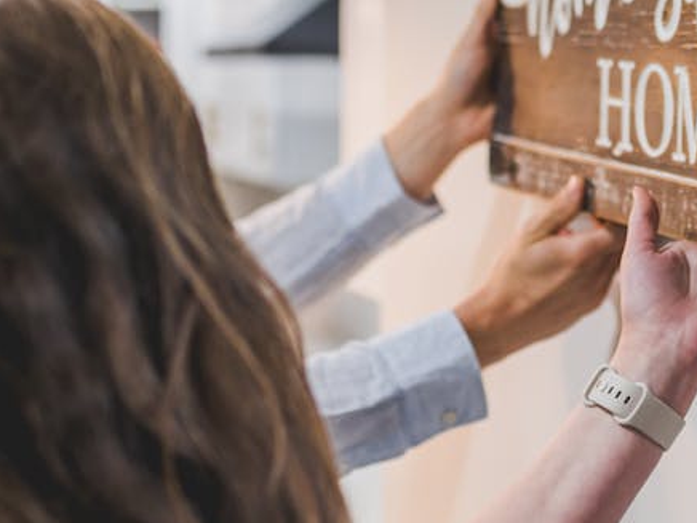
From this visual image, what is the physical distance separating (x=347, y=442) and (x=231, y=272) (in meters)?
0.63

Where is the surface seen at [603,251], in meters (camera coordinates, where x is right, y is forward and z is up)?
(0.19, 1.14, 0.01)

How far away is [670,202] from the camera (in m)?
0.99

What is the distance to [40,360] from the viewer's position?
614 millimetres

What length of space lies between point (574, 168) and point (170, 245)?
57 centimetres

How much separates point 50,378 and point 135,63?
133 mm

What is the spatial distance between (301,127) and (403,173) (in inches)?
128

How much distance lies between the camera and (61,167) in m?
0.62

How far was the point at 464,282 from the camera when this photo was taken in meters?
1.53

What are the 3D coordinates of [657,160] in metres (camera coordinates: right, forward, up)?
(0.21, 1.01, 0.07)

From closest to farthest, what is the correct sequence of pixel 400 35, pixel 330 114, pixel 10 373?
pixel 10 373
pixel 400 35
pixel 330 114

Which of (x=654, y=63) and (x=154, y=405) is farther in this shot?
(x=654, y=63)

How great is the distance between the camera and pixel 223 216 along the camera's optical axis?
26.2 inches

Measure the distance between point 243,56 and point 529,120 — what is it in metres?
3.29

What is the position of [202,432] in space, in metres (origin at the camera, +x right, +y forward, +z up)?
(-0.06, 0.63, -0.07)

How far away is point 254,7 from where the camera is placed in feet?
16.4

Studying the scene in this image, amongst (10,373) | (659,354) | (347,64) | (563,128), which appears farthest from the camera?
(347,64)

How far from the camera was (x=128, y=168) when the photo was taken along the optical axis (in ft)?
2.06

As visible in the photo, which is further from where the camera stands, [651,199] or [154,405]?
[651,199]

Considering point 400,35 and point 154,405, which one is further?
point 400,35

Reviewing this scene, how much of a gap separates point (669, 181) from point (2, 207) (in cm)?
51

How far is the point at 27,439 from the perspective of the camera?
2.03ft

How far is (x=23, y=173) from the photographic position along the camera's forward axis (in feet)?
2.01
